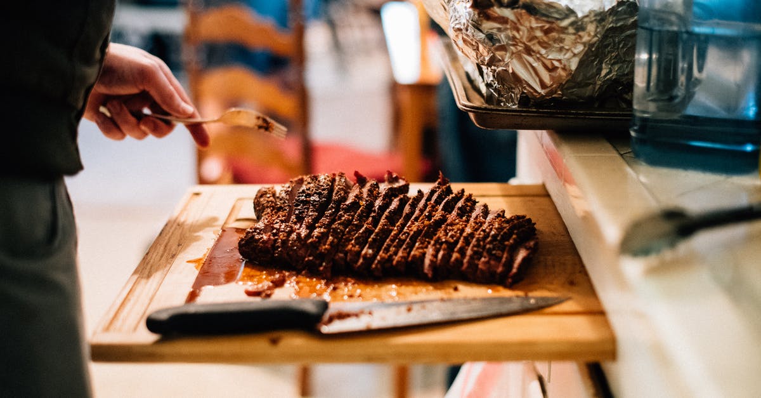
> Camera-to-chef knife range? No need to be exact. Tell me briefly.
Around 79 cm.
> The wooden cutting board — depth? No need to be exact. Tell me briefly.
Depth: 76 cm.
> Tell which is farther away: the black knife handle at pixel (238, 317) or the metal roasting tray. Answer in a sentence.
The metal roasting tray is further away.
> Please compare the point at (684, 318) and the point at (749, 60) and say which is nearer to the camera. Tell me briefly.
the point at (684, 318)
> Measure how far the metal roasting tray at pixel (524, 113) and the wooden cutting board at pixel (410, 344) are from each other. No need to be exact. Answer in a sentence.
I get 27 cm.
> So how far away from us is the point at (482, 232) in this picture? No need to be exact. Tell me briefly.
87 cm or so.
